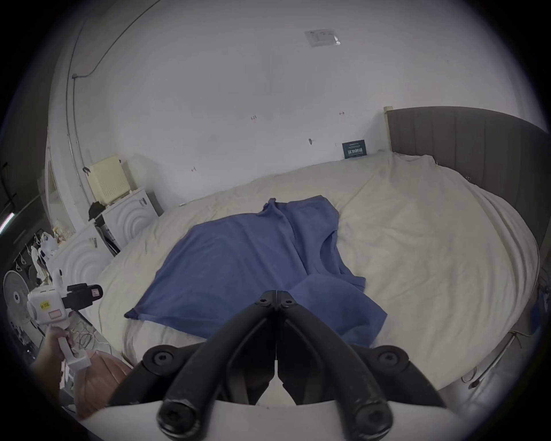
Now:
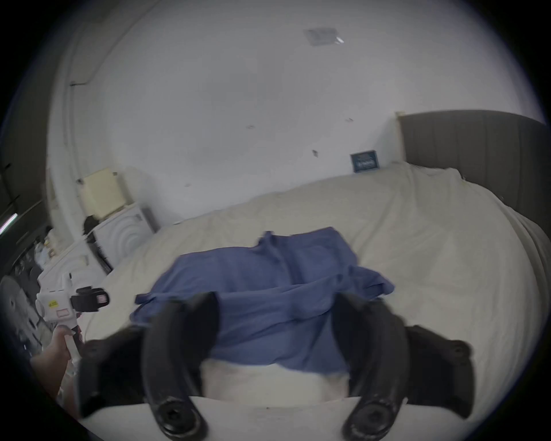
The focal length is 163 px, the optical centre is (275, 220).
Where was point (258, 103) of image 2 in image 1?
[260, 96]
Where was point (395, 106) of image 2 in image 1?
[384, 102]
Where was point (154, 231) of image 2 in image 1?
[159, 214]
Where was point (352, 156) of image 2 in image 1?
[343, 144]
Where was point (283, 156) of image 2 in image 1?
[281, 143]
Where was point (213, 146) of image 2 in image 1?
[218, 133]
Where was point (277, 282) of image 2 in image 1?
[281, 230]
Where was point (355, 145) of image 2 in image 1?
[346, 135]
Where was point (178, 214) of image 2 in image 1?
[182, 197]
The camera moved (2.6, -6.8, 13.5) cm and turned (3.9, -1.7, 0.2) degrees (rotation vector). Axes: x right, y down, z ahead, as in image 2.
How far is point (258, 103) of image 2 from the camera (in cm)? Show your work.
Match in image 1: (260, 96)
Lens distortion: too large to triangulate
Estimated depth ≈ 84.7 cm
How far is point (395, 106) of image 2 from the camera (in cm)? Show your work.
Match in image 1: (384, 102)
Lens distortion: too large to triangulate
Estimated depth ≈ 69.7 cm
